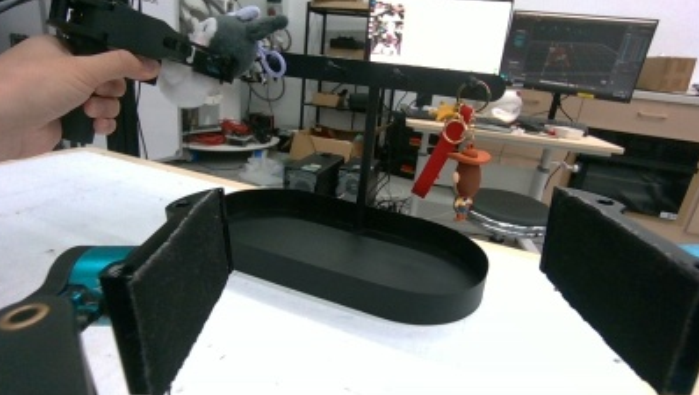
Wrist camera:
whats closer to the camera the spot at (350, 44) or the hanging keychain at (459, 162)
the hanging keychain at (459, 162)
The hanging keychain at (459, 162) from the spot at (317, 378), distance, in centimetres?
22.6 centimetres
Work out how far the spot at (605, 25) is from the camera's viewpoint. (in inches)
59.9 inches
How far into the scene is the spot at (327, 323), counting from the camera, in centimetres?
29.6 centimetres
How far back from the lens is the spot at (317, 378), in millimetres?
245 millimetres
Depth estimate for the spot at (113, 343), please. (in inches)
10.0 inches
